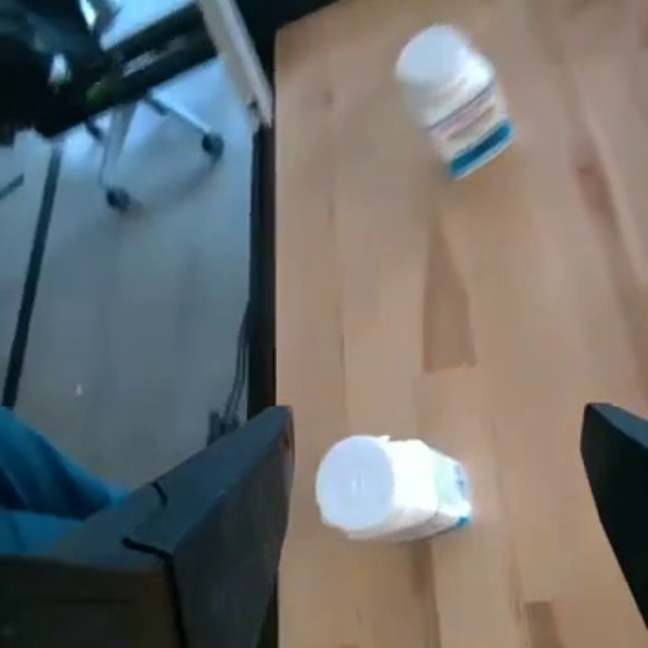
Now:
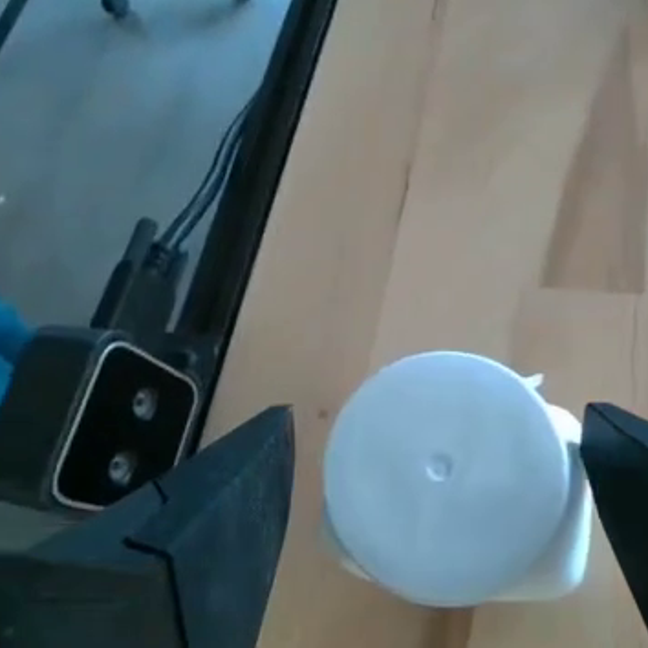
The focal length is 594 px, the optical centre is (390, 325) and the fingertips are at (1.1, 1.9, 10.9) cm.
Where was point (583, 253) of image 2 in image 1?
[441, 347]
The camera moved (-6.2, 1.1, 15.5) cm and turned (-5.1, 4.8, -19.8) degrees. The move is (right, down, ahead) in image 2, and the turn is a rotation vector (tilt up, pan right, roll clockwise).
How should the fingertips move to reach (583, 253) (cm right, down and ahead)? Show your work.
In image 1: (441, 347)
Lens distortion: small
With the camera's turn undone = (441, 347) rotated by (5.1, -4.8, 19.8) degrees = (391, 303)
Parallax in x = 391 - 583 = -192 px
Pixels from centre = 391 - 390 = 1 px
Depth = (focal length × move right - pixels from centre × move ahead) / parallax = (594 × (-6.2) - 1 × 15.5) / (-192) = (-3682.8 - 15.5) / (-192) = -3698.3 / (-192) = 19.3 cm
Right of the camera = (x - centre x) × depth / focal length = (583 - 390) × 19.3 / 594 = 6.3 cm
Down from the camera = (y - centre y) × depth / focal length = (253 - 325) × 19.3 / 594 = -2.3 cm
From the fingertips = (right, down, depth) - fingertips = (6.3, -2.3, 19.3) - (1.1, 1.9, 10.9) = (5.2, -4.2, 8.4) cm
Would the fingertips close on that exact spot? no
